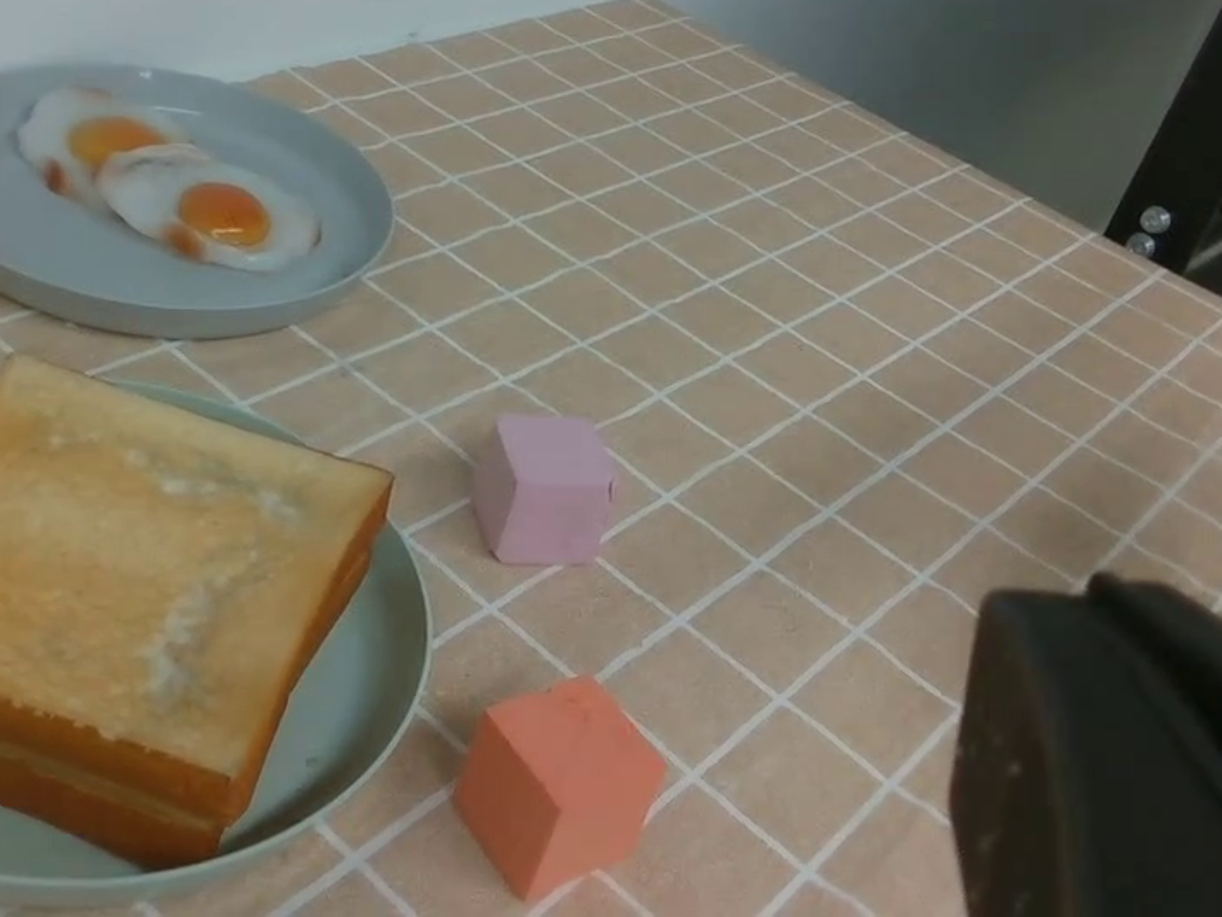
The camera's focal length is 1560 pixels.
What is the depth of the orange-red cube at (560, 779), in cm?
39.8
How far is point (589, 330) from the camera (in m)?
0.631
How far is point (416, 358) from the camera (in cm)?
58.6
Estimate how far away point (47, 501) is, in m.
0.406
